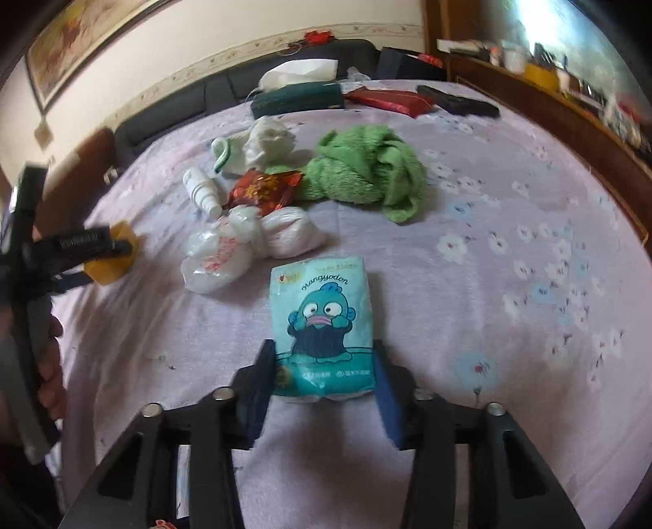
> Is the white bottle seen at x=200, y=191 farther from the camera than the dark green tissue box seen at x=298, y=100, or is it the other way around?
dark green tissue box
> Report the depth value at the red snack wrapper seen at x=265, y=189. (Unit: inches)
7
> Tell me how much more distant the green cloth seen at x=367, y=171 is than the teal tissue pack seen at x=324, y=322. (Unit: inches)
2
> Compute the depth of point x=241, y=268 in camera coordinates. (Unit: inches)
6
